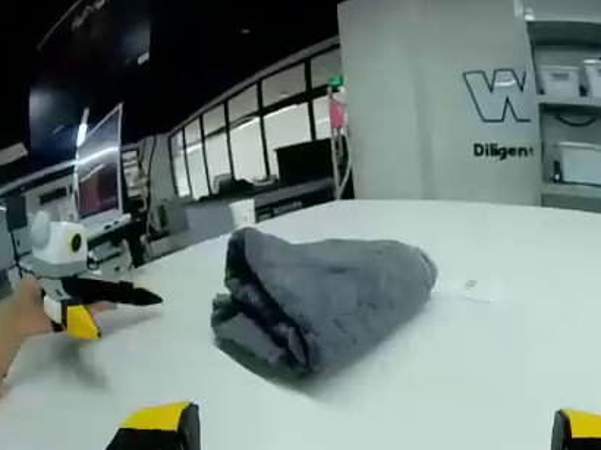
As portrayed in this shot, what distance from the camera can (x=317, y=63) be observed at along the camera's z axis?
3.727 meters

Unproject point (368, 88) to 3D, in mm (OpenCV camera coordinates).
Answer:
(568, -1282, 2638)

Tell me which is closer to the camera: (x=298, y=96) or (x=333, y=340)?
(x=333, y=340)

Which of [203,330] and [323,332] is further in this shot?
[203,330]

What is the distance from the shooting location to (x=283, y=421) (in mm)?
179

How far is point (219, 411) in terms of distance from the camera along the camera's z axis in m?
0.198

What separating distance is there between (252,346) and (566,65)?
2.668 m

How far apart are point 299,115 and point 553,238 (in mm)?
4044

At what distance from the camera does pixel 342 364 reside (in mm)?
231

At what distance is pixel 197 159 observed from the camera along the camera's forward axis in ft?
20.403

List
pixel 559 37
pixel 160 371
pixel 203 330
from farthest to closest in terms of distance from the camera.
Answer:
pixel 559 37 > pixel 203 330 > pixel 160 371

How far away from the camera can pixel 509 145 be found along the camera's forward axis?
6.544 feet

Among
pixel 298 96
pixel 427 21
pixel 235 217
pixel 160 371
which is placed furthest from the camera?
pixel 298 96

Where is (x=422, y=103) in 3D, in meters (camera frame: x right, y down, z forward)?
(0.991, -1.085, 2.385)

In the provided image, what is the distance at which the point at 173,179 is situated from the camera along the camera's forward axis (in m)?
6.744

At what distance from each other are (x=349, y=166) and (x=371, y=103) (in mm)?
631

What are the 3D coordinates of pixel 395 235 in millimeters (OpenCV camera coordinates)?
(183, 18, 582)

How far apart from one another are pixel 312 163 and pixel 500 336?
11.742 feet

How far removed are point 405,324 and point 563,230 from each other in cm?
46.2

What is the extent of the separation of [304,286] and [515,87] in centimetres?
258.7

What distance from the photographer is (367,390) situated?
0.638 ft

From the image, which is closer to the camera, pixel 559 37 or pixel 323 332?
pixel 323 332

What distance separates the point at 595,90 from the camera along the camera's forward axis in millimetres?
1034
